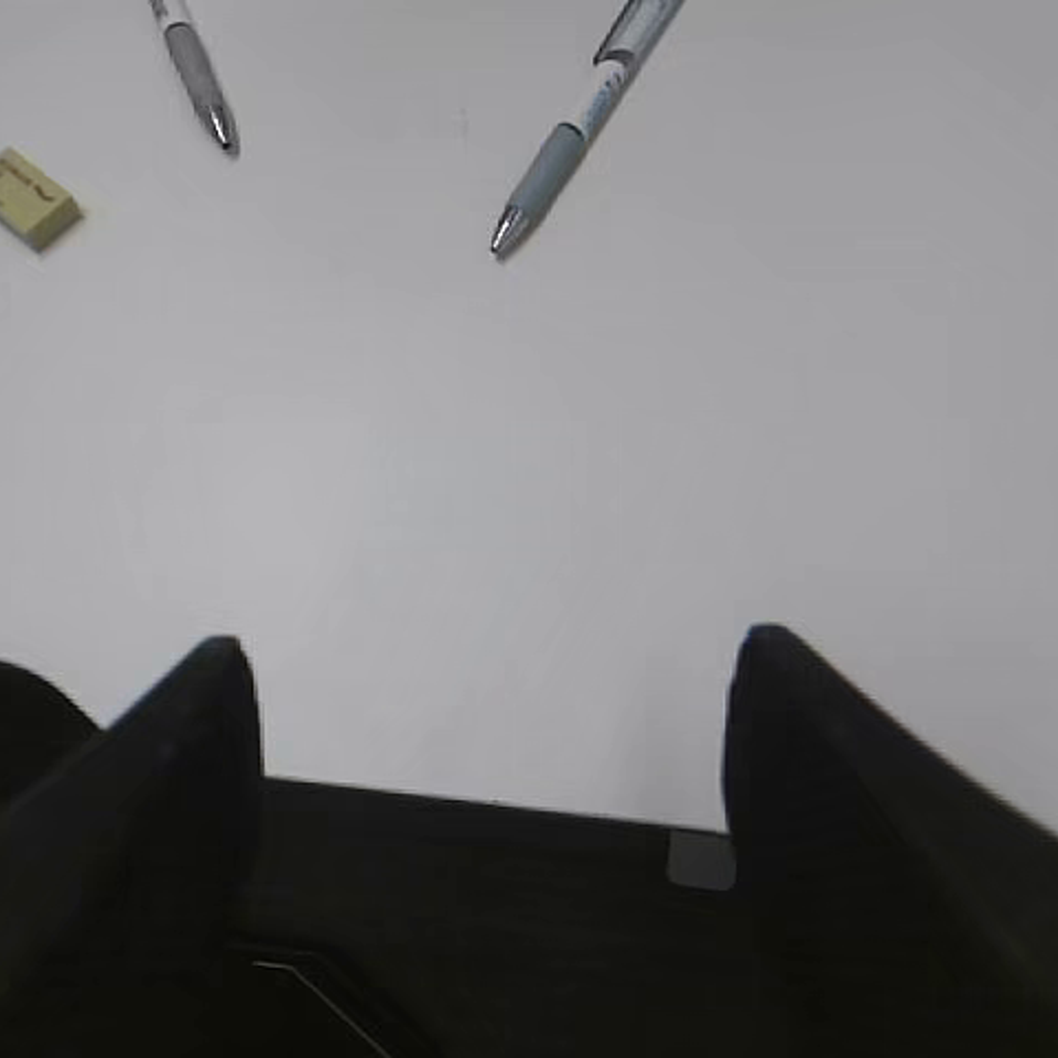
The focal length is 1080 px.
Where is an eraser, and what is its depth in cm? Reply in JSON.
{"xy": [12, 188], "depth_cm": 36.5}
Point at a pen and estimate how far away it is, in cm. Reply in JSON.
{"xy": [541, 177], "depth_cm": 36.7}
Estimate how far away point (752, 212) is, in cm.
37.1
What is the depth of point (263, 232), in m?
0.370
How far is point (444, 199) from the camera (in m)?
0.374
